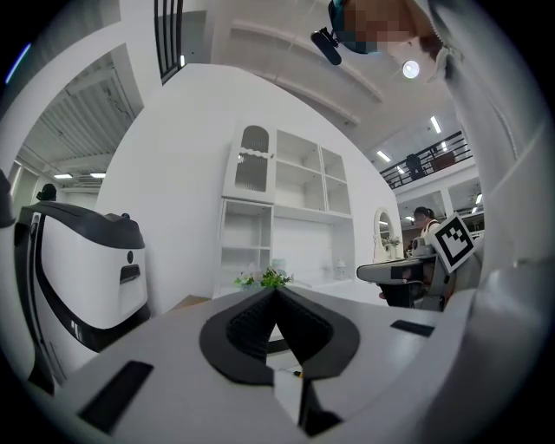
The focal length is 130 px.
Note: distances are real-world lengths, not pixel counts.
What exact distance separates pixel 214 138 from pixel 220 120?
10.22 inches

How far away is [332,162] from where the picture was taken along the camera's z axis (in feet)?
4.052

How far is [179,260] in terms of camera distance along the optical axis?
0.716 meters

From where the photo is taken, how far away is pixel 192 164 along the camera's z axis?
0.858 meters

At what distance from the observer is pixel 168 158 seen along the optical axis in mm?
802

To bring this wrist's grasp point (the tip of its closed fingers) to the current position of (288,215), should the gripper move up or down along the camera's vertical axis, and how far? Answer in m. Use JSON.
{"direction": "up", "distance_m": 0.103}

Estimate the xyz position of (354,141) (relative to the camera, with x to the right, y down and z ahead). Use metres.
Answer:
(3.543, -3.626, 4.838)

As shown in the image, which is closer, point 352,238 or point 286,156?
point 352,238

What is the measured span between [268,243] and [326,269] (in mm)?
680

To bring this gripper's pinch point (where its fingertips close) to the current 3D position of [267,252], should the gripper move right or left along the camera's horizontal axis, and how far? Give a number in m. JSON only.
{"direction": "left", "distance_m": 0.055}

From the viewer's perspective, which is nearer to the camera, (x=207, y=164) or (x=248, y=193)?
(x=248, y=193)

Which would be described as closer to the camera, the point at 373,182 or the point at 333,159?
the point at 333,159

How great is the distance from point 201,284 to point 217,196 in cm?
61.3

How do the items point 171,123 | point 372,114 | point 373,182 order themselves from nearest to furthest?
point 171,123
point 373,182
point 372,114

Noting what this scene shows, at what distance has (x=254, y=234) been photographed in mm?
943

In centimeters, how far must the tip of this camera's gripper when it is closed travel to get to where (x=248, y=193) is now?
66.1

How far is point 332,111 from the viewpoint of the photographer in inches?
155.47

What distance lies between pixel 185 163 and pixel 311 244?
4.007 feet

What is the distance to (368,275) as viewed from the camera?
17.8 centimetres

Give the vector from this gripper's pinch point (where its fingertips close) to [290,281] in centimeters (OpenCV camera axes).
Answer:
(4.4, 14.8, 30.8)

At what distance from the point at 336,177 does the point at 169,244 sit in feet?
4.937

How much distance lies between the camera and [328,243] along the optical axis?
115.9 cm

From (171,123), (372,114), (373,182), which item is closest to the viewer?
(171,123)

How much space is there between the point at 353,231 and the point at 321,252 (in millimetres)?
328

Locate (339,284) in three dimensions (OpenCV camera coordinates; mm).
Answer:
(466, 461, 847)

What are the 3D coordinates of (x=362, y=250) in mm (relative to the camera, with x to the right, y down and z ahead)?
(995, 327, 1332)

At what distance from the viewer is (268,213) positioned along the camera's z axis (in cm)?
80.4
